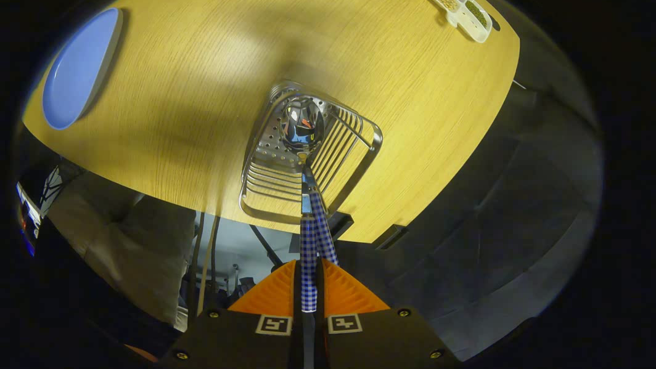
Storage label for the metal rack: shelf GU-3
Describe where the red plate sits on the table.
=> The plate is blue, not red, and it sits near the left edge of the table.
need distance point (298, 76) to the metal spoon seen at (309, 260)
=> Around 18.7cm.
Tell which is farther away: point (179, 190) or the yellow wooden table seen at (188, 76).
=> Point (179, 190), it's more distant.
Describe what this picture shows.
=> A gripper with orange fingers reaches over a wooden table, with a shiny utensil with a checked handle at a metal wire rack and a plate off to one side.
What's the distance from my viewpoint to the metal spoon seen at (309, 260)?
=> The camera is 12.7cm from the metal spoon seen at (309, 260).
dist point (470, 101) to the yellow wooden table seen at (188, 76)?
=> It's about 38.5cm.
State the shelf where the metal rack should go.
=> The metal rack should go on shelf GU-3.
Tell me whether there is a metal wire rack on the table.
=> Yes, there is.
